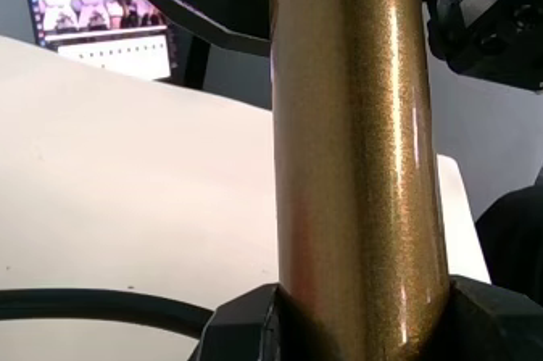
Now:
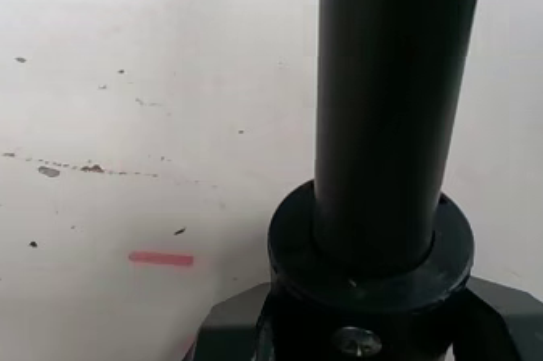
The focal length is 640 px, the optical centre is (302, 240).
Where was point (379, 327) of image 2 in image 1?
moved
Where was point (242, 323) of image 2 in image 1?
on the gripper
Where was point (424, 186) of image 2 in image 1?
on the gripper
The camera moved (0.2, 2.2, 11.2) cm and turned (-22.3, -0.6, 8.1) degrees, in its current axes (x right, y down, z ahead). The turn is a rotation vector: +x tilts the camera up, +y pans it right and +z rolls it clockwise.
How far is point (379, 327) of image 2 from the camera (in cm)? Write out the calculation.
Same point in image 1: it moved, so can't triangulate
Depth ≈ 7.9 cm
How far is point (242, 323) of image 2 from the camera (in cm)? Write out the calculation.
Same point in image 1: it moves with the camera, so can't triangulate
Depth ≈ 7.8 cm
